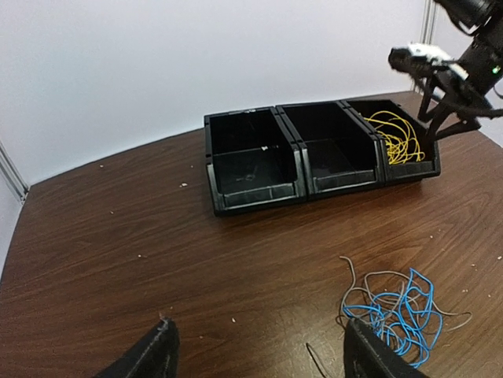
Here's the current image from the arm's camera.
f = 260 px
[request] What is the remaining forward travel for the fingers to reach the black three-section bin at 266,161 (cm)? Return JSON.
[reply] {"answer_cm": 36.7}
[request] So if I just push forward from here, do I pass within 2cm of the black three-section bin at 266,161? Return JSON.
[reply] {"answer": false}
